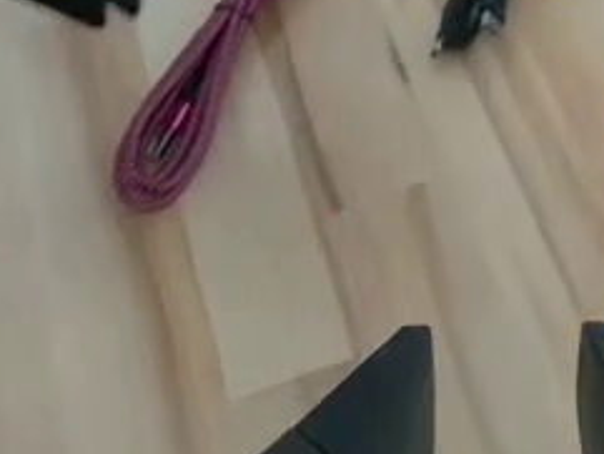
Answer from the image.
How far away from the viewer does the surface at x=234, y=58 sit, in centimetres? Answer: 31.3 centimetres.
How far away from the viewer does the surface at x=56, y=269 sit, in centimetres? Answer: 29.7 centimetres.
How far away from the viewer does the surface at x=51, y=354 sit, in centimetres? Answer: 28.3 centimetres.
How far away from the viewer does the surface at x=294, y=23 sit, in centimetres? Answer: 31.9 centimetres.
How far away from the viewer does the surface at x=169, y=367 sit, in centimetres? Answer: 27.2 centimetres.
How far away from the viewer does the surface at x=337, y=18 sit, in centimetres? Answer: 31.6 centimetres.
